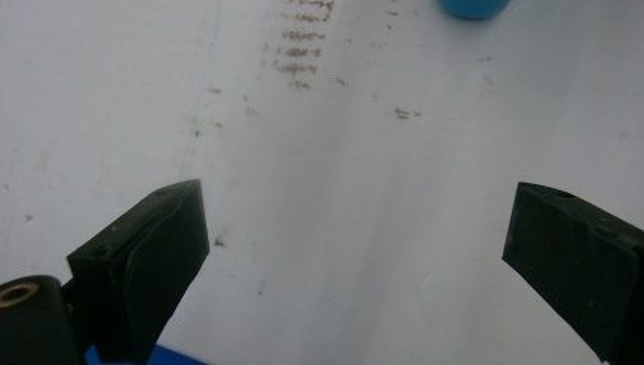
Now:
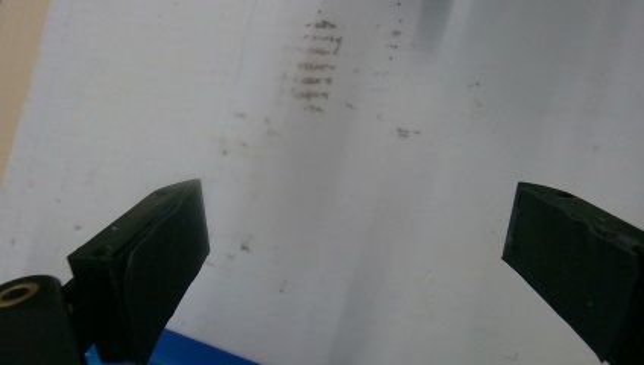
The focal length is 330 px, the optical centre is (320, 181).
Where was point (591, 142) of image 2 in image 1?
[618, 127]
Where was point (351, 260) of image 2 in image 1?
[340, 259]
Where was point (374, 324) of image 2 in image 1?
[364, 331]
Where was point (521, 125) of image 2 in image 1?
[538, 107]
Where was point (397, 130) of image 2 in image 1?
[395, 110]
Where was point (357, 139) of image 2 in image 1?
[349, 120]
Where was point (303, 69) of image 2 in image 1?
[287, 38]
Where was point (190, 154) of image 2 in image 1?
[158, 135]
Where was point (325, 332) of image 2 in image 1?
[310, 339]
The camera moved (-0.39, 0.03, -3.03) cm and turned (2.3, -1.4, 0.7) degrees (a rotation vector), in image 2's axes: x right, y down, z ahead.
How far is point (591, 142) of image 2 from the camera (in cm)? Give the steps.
Match in image 1: (618, 127)
Lens distortion: small
Without the rotation = (618, 127) rotated by (-2.3, 1.4, -0.7) degrees = (630, 136)
Shift in x = 630 − 591 = 39 px
Pixels from centre = 630 − 320 = 310 px
Depth = (focal length × move right − pixels from centre × move ahead) ÷ shift = (330 × (-0.39) − 310 × (-3.03)) ÷ 39 = (-128.7 − (-939.3)) ÷ 39 = 810.6 ÷ 39 = 20.8 cm
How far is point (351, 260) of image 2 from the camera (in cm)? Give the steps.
Match in image 1: (340, 259)
Lens distortion: small
Without the rotation = (340, 259) rotated by (-2.3, 1.4, -0.7) degrees = (349, 273)
Shift in y = 273 − 260 = 13 px
Pixels from centre = 273 − 181 = 92 px
Depth = (focal length × move down − pixels from centre × move ahead) ÷ shift = (330 × 0.03 − 92 × (-3.03)) ÷ 13 = (9.9 − (-278.76)) ÷ 13 = 288.66 ÷ 13 = 22.2 cm
